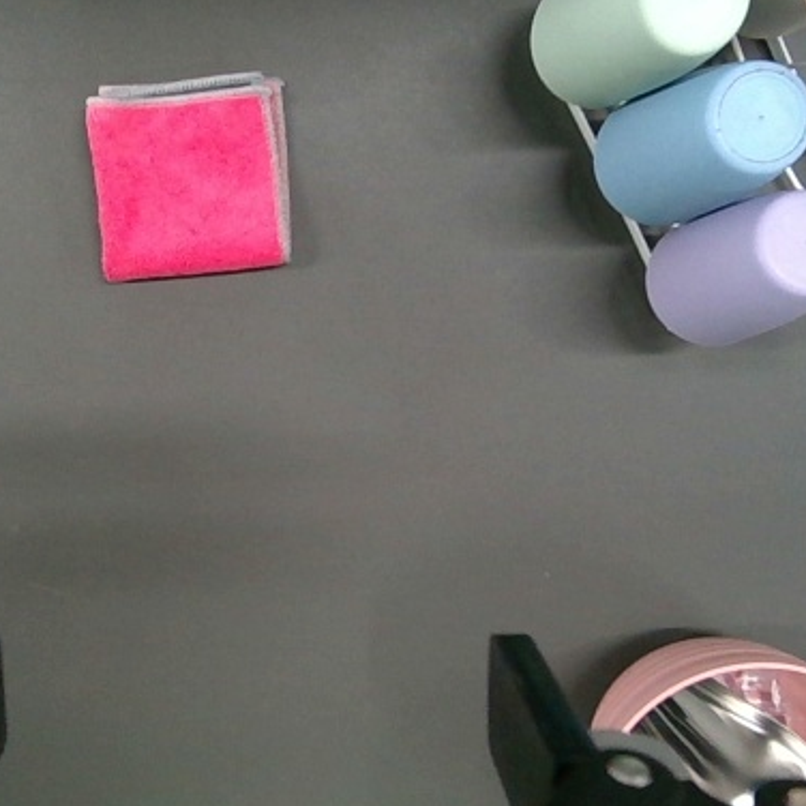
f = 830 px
The pink cloth is approximately 0.121 metres in width.
Looking through the camera, the pink cloth is about 0.522 metres away.
